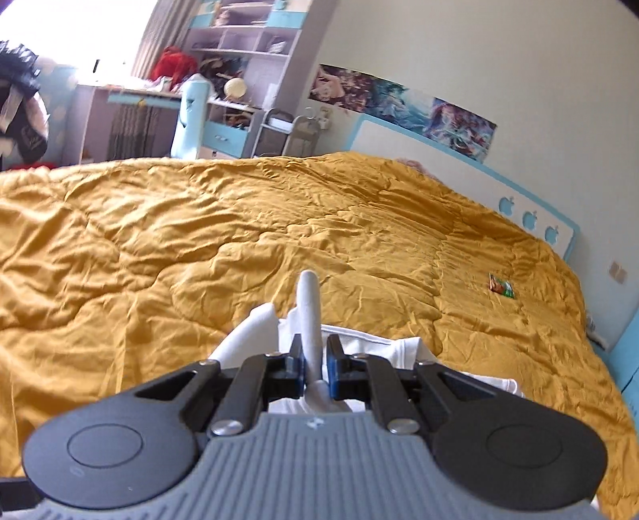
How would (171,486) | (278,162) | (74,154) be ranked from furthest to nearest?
(74,154), (278,162), (171,486)

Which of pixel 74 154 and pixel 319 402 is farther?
pixel 74 154

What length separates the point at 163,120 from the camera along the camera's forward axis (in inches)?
87.50

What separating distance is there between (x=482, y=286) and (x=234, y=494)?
39.06 inches

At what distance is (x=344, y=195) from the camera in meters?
1.185

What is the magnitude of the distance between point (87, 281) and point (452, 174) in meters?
1.773

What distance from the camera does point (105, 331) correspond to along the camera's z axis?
0.693 ft

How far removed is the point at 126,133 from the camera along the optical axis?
1.965 m

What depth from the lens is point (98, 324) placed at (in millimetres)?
213

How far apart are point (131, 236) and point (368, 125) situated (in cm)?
171.0

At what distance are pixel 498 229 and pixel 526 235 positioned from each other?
0.200 metres

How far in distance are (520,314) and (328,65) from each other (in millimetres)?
1911

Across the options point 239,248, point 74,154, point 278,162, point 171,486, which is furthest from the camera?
point 74,154

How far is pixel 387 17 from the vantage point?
4.932 ft

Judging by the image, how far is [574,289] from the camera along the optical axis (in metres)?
1.095

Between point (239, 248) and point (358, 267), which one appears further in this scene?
point (358, 267)

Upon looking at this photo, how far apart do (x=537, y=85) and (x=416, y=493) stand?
6.871 feet

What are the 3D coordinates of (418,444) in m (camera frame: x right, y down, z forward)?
(0.019, 0.035, 0.048)

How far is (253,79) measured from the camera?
6.226 ft

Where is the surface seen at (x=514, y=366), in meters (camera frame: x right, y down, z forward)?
(0.320, 0.171, 0.394)

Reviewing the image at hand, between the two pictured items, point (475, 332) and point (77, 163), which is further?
point (77, 163)

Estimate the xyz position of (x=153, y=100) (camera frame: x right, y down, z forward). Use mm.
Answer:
(-1102, -1076, 1574)

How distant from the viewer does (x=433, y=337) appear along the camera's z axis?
1.356ft
